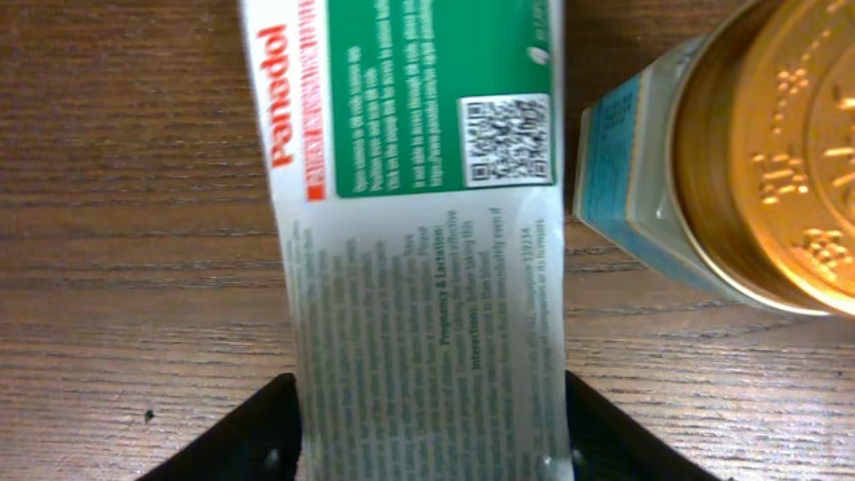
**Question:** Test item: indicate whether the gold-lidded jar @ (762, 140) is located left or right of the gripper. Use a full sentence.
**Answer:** Relative to the gripper, the gold-lidded jar @ (762, 140) is on the right.

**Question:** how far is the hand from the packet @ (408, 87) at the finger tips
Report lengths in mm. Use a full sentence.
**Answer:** The distance from the fingertips to the packet @ (408, 87) is 65 mm.

